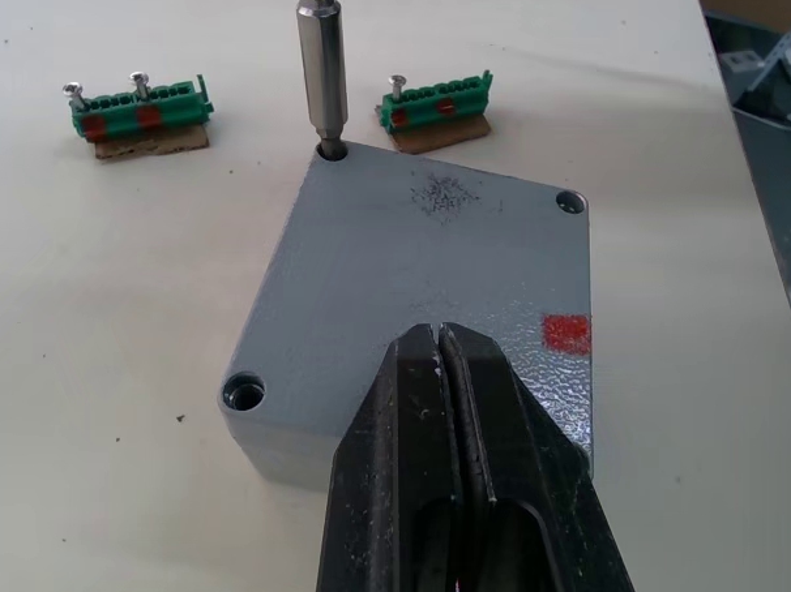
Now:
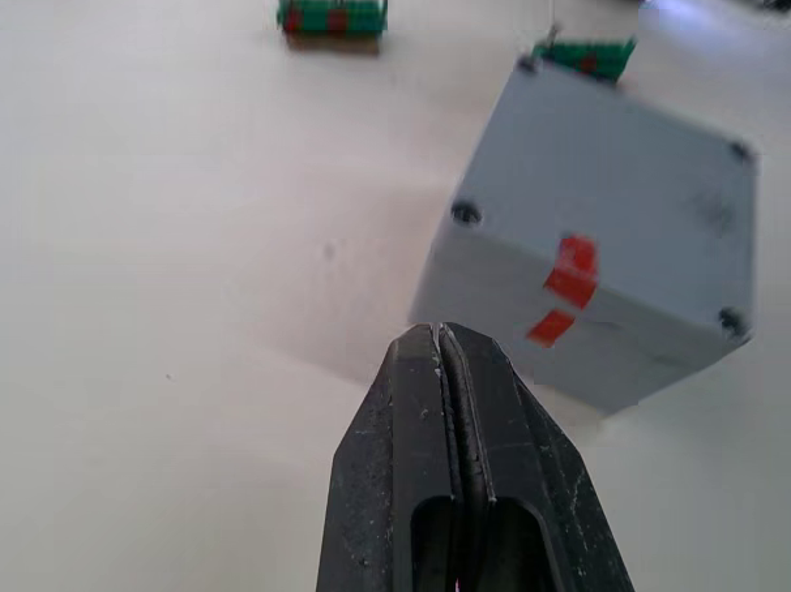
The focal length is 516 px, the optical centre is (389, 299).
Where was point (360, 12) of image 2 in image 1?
[175, 103]
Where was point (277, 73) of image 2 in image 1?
[86, 195]
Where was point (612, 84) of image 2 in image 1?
[479, 121]
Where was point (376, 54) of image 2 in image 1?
[206, 143]
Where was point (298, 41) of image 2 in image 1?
[107, 148]
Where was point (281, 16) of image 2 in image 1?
[79, 125]
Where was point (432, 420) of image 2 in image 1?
on the gripper
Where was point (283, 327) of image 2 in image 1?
[123, 544]
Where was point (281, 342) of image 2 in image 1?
[121, 566]
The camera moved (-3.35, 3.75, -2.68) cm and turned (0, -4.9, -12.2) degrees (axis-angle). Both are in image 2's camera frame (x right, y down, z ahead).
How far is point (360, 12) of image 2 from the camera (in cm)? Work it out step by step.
Same point in image 1: (175, 103)
Lens distortion: small
With the camera's turn undone = (175, 103) rotated by (0, 4.9, 12.2) degrees = (269, 73)
Disparity in x = 269 - 360 = -91 px
Pixels from centre = 269 - 389 = -120 px
Depth = (focal length * move right - pixels from centre * move ahead) / disparity = (516 * (-3.35) - (-120) * (-2.68)) / (-91) = (-1728.6 - 321.6) / (-91) = -2050.2 / (-91) = 22.5 cm
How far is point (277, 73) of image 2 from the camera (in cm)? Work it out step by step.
Same point in image 1: (86, 195)
Lens distortion: small
With the camera's turn undone = (86, 195) rotated by (0, 4.9, 12.2) degrees = (169, 145)
Disparity in x = 169 - 277 = -108 px
Pixels from centre = 169 - 389 = -220 px
Depth = (focal length * move right - pixels from centre * move ahead) / disparity = (516 * (-3.35) - (-220) * (-2.68)) / (-108) = (-1728.6 - 589.6) / (-108) = -2318.2 / (-108) = 21.5 cm
